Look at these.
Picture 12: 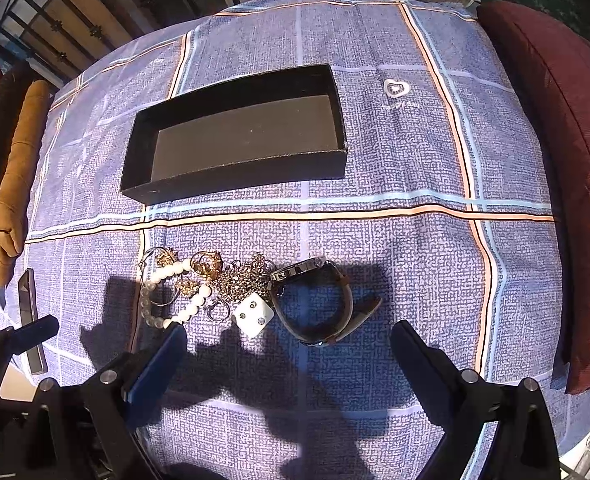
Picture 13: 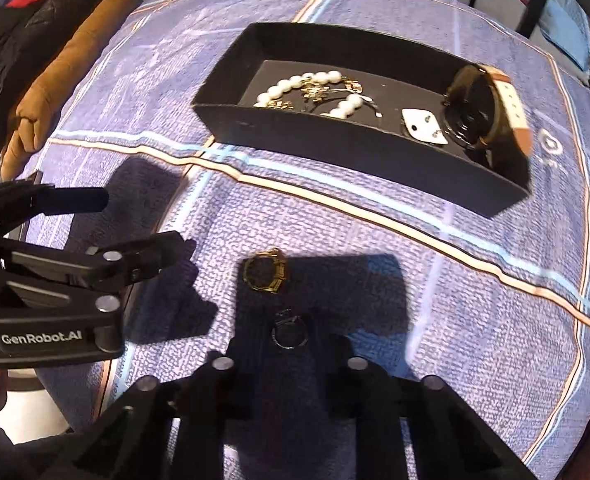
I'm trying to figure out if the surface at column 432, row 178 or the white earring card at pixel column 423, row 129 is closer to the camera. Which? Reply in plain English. The surface at column 432, row 178 is closer.
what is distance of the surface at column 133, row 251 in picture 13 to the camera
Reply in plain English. 86 mm or so.
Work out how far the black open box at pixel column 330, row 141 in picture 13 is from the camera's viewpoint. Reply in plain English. 128 mm from the camera.
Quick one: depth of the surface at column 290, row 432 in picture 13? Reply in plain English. About 109 mm from the camera.
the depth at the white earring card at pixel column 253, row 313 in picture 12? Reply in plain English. I'd say 189 mm.
